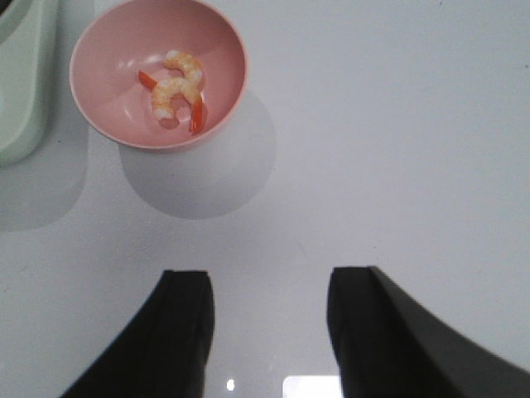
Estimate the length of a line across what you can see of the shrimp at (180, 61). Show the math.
True size: about 3.7 cm
Edges: (166, 53), (202, 76)
Size in the image = sqrt((202 - 166)^2 + (76 - 53)^2) = 43 px
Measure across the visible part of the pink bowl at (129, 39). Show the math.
True size: about 13.0 cm
Edges: (69, 75), (246, 75)
Size in the image = 246 - 69 = 177 px
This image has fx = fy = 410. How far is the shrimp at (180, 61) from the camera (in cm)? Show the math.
Depth = focal length * true size / size in the image = 410 * 3.7 / 43 = 35.3 cm
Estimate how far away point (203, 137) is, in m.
0.292
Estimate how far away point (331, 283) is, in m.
0.111
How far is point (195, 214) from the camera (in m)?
0.344
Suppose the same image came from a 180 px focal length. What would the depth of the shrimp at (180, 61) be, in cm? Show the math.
Depth = focal length * true size / size in the image = 180 * 3.7 / 43 = 15.5 cm
